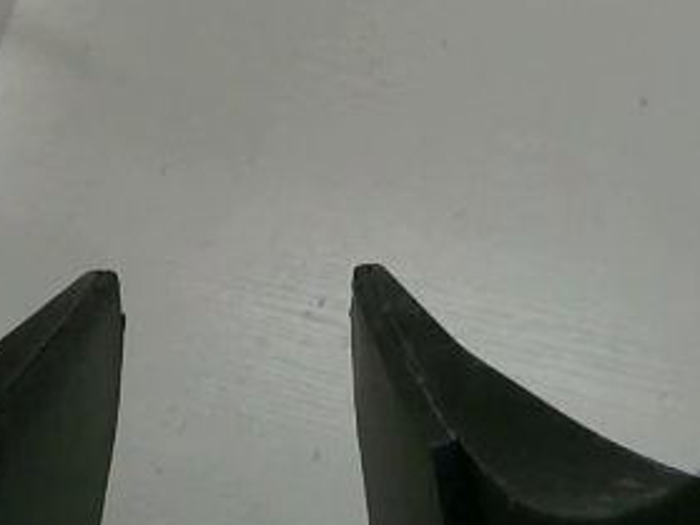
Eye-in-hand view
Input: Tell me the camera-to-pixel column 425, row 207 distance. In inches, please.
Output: 16.1 inches
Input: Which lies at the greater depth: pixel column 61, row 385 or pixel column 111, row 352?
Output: pixel column 111, row 352
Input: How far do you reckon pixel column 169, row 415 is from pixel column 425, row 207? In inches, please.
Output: 5.2 inches
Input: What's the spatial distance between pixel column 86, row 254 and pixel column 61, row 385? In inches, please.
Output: 11.7 inches
